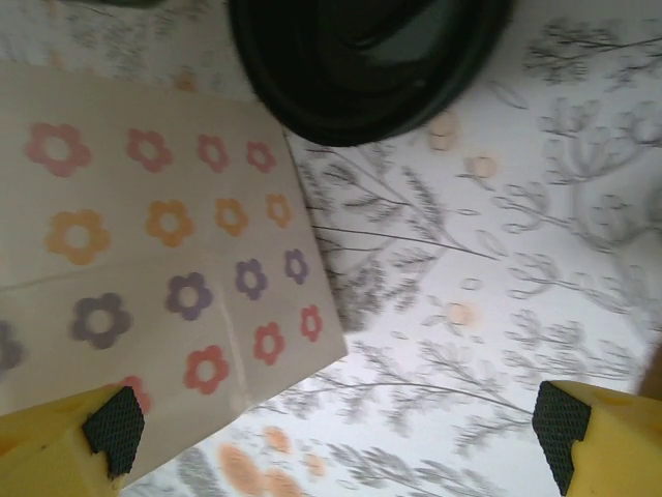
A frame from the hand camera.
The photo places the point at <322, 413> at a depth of 20.9cm.
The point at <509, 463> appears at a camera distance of 15.6cm.
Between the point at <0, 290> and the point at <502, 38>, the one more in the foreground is the point at <0, 290>.
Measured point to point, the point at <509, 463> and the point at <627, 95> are 13.4cm apart.
